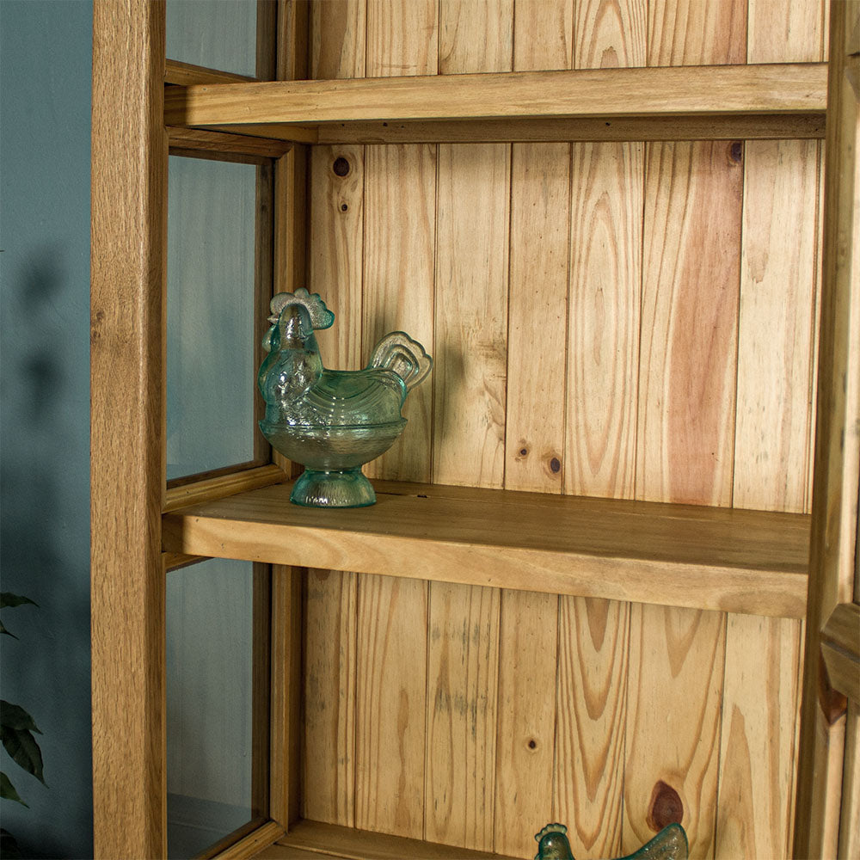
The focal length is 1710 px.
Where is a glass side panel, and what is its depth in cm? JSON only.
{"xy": [211, 316], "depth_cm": 164.2}
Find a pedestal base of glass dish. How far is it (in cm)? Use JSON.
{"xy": [333, 489], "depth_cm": 164.1}
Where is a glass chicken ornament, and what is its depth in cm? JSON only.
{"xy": [331, 402], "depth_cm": 160.7}
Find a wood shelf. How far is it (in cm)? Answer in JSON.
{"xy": [515, 104], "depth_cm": 145.4}
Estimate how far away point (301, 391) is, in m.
1.60
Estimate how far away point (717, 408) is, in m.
1.68
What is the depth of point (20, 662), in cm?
208.9
